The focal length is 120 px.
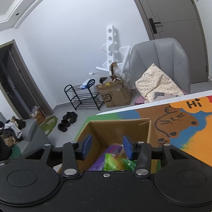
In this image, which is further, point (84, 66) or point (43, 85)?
point (43, 85)

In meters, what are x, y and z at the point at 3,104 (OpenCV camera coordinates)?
(-1.881, -0.039, 1.656)

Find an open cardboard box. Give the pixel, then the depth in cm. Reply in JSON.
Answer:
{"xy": [149, 130], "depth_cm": 20.6}

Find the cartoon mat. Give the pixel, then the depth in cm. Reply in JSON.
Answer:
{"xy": [201, 130], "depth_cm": 24.9}

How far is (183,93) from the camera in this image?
767 millimetres

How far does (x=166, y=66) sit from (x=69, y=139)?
1.575 meters

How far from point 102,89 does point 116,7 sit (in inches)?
50.53

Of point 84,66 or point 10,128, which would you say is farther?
point 84,66

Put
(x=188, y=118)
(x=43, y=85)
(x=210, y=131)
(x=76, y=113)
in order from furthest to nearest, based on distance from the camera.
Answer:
(x=43, y=85), (x=76, y=113), (x=188, y=118), (x=210, y=131)

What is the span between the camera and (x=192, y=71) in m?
1.514

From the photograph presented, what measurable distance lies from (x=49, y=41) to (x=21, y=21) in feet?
3.199

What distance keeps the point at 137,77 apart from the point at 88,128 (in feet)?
2.430

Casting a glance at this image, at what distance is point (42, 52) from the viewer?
80.65 inches

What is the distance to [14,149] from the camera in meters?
1.178

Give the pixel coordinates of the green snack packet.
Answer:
[116, 163]

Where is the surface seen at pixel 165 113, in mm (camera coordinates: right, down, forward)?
(193, 25, 365)

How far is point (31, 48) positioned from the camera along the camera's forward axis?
6.660ft

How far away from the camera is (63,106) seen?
276.2 cm

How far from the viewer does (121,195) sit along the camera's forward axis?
4.1cm

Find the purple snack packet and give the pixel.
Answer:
(101, 156)

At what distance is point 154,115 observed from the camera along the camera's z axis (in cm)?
38.1
